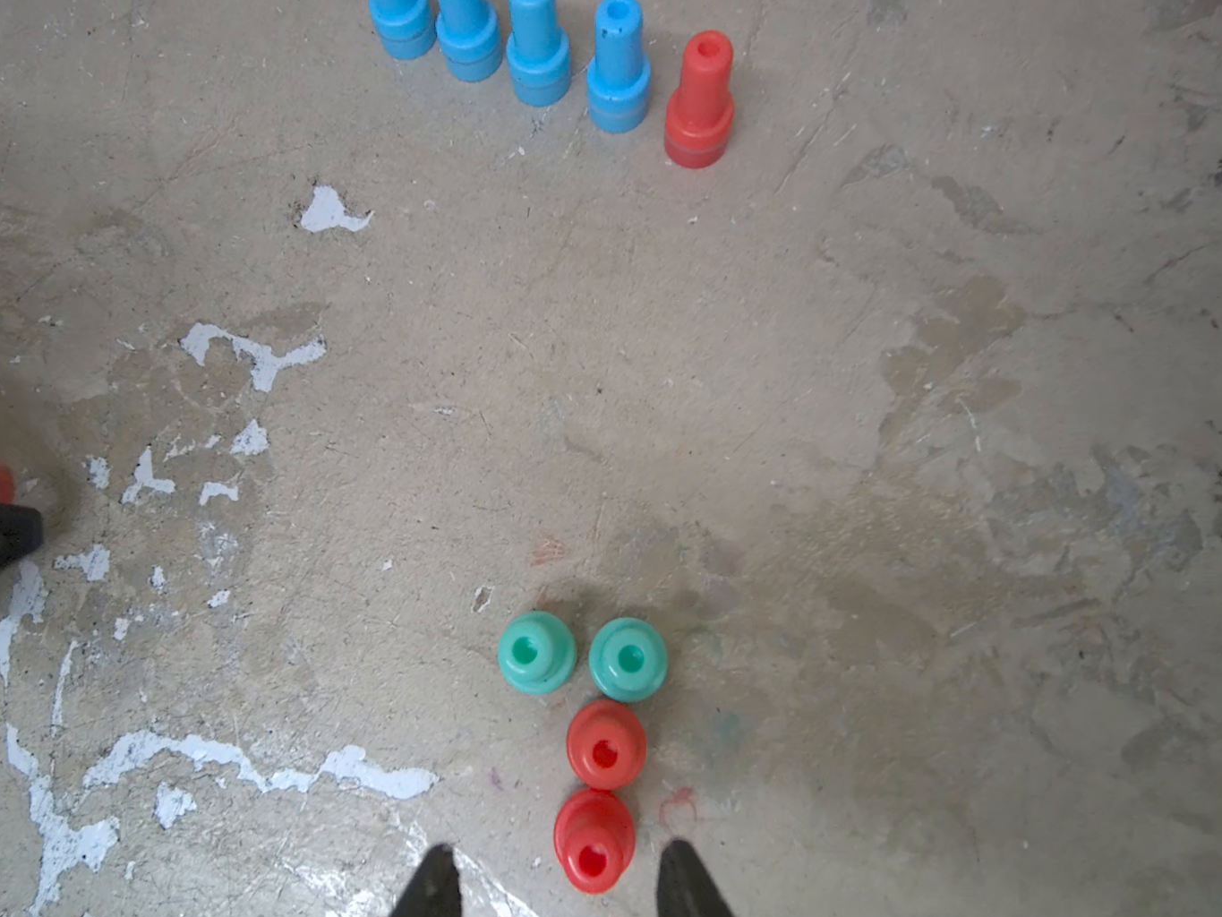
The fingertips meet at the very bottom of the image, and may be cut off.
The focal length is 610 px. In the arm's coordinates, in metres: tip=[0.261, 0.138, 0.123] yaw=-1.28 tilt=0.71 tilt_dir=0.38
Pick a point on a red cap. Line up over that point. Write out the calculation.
Red cap: pixel (697, 112)
Going straight down, the gripper lands at: (583, 785)
Offset right in the image ≈ 0.046 m
Offset up in the image ≈ 0.225 m
Image right, in the arm's axes = (cos(yaw), sin(yaw)) = (cos(-1.28), sin(-1.28)) = (0.287, -0.958)
Image up, in the arm's axes = (-sin(yaw), cos(yaw)) = (0.958, 0.287)
Move = offset right · image right + offset up · image up = 0.046 · (0.287, -0.958) + 0.225 · (0.958, 0.287) = (0.229, 0.021) m
Goal = tip + move = (0.261, 0.138) + (0.229, 0.021) = (0.490, 0.159) m
Length of the move = √(0.229² + 0.021²) = 0.230 m
Lined up before the move (within 0.02 m)? 0.230 ≥ 0.02, so no
